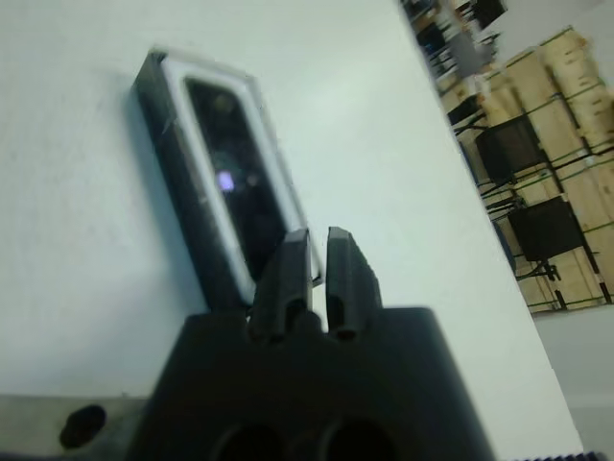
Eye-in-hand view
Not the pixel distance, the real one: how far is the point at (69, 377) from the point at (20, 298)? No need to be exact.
26 mm

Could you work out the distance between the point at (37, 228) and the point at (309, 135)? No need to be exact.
157 mm

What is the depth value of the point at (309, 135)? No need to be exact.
199 mm

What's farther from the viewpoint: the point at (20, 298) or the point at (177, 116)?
the point at (177, 116)

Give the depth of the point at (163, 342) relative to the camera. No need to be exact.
97 mm

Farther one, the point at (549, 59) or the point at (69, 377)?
the point at (549, 59)

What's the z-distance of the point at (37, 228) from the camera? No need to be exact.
83 mm

